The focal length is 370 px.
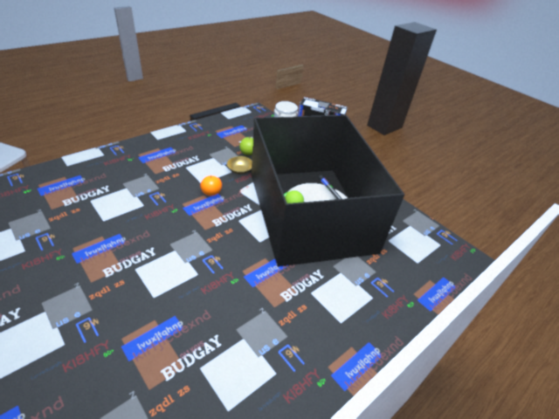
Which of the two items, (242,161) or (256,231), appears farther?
(242,161)

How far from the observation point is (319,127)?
1.179 m

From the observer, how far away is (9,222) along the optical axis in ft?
3.297

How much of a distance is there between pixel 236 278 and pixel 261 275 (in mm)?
65

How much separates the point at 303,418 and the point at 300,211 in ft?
1.383

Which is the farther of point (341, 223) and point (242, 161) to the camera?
point (242, 161)

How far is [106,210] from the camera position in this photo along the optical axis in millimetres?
1071

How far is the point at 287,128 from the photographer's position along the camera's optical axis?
115.7 centimetres

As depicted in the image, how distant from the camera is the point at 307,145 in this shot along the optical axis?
121.8 centimetres

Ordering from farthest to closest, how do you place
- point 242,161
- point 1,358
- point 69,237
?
1. point 242,161
2. point 69,237
3. point 1,358

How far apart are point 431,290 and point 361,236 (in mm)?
233

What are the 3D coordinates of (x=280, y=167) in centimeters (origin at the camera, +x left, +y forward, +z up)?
(-0.4, 125.3, 14.4)

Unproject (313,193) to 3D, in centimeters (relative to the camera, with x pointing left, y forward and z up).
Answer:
(-10.3, 112.8, 5.0)

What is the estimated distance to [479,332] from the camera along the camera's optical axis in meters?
1.975

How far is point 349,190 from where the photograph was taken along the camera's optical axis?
1192mm

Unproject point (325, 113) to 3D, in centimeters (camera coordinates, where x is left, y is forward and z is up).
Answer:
(-15.4, 123.3, 32.3)

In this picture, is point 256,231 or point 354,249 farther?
point 256,231

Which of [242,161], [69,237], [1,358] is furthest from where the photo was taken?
[242,161]

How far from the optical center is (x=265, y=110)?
162.2 centimetres

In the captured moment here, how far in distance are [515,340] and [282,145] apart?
1720 millimetres

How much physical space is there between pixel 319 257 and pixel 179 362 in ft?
1.406

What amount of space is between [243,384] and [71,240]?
23.59 inches

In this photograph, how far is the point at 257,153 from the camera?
3.639 feet
